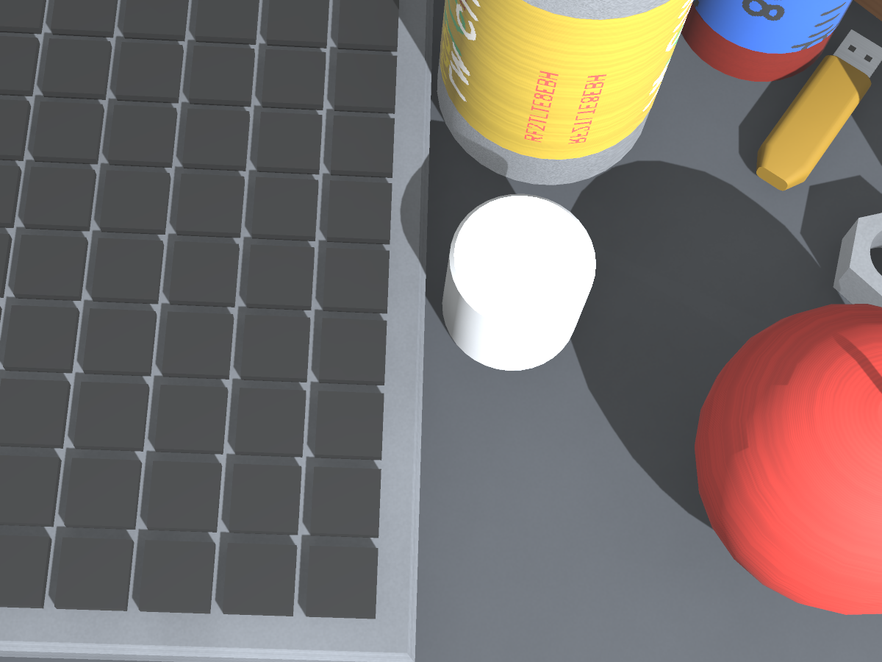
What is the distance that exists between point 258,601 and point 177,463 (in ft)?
0.12

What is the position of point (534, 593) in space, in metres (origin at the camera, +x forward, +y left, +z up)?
(0.345, -0.023, -0.064)

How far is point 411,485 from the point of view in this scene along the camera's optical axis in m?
0.34

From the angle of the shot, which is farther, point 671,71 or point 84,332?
point 671,71

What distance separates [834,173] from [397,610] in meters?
0.17

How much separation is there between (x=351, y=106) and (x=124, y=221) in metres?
0.07

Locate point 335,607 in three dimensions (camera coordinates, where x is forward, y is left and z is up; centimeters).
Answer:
(32.4, 2.4, -6.4)

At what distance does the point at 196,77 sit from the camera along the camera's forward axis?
0.37 meters

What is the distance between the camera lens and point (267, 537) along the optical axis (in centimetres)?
33.2

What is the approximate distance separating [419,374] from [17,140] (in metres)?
0.12

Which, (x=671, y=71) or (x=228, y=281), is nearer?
(x=228, y=281)

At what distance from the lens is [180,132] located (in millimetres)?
369

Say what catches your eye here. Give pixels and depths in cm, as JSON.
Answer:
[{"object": "cylinder", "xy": [517, 281], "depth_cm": 33.9}]

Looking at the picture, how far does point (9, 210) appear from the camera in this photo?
13.97 inches

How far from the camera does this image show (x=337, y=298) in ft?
1.15

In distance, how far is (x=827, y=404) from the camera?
0.981 ft

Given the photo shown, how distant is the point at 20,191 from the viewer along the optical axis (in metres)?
0.36
